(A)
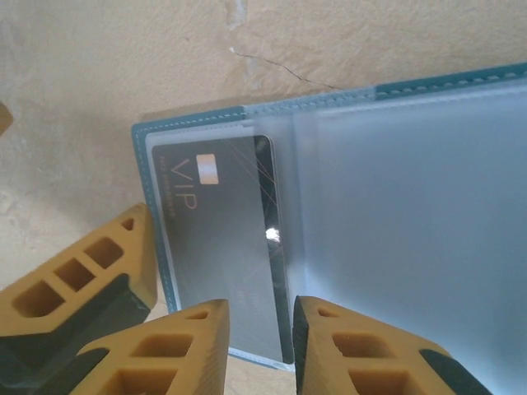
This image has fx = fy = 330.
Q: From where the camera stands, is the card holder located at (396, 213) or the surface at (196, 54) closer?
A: The card holder located at (396, 213).
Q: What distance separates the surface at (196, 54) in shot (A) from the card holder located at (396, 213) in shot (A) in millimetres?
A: 89 mm.
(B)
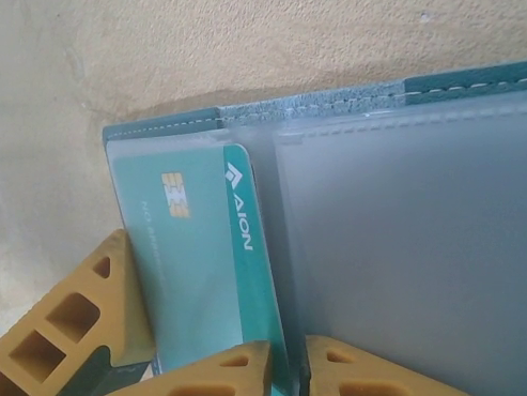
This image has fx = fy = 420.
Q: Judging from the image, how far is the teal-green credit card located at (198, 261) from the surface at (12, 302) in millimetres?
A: 217 mm.
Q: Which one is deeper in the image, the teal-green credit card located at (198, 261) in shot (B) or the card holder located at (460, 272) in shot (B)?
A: The teal-green credit card.
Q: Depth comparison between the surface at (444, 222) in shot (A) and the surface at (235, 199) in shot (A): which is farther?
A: The surface at (235, 199) in shot (A).
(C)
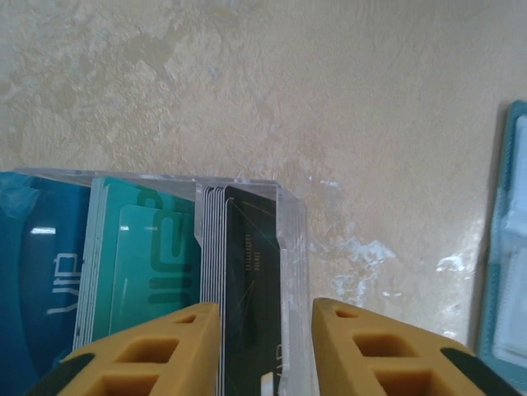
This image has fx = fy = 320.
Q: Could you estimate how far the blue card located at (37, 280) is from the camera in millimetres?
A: 107 mm.
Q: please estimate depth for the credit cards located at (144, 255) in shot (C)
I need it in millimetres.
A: 119 mm.
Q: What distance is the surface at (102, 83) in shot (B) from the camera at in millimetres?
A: 134 mm.
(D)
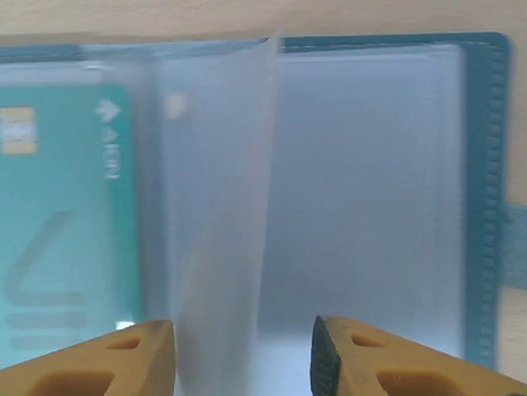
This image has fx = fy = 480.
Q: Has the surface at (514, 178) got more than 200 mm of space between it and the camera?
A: No.
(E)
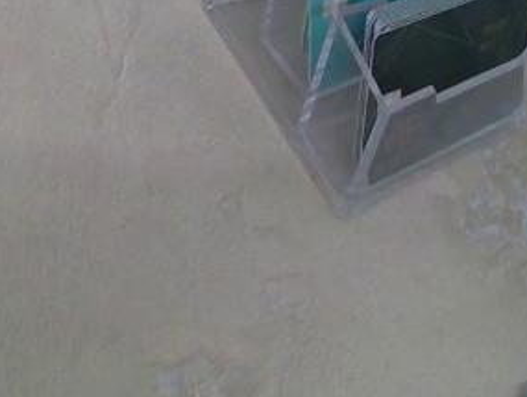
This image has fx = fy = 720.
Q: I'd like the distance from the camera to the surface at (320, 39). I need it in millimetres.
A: 240 mm.
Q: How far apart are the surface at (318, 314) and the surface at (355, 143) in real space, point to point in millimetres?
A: 59 mm.
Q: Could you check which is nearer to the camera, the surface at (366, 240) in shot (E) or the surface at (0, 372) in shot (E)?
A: The surface at (0, 372) in shot (E).
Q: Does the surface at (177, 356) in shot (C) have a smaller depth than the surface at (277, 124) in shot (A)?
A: Yes.
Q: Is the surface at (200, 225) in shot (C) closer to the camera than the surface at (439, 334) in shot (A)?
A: No.
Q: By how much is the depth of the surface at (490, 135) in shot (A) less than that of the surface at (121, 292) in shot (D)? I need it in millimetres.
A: 44 mm.
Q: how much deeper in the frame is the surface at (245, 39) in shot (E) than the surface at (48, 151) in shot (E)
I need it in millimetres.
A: 46 mm.
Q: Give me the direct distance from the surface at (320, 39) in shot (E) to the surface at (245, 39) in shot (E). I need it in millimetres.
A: 38 mm.
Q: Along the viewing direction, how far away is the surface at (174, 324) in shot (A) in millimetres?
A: 74 mm.
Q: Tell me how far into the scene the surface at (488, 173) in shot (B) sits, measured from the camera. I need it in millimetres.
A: 62 mm.
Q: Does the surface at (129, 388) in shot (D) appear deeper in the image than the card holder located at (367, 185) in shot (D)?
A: No.
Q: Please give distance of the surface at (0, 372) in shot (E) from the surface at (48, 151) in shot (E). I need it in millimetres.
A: 68 mm.
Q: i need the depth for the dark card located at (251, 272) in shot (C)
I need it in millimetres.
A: 130 mm.
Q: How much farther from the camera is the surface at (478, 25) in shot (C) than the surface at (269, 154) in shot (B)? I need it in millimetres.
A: 124 mm.
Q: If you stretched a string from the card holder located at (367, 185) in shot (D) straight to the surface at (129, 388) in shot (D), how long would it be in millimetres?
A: 76 mm.
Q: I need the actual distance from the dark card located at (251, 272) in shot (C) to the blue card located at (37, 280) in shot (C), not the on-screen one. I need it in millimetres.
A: 75 mm.
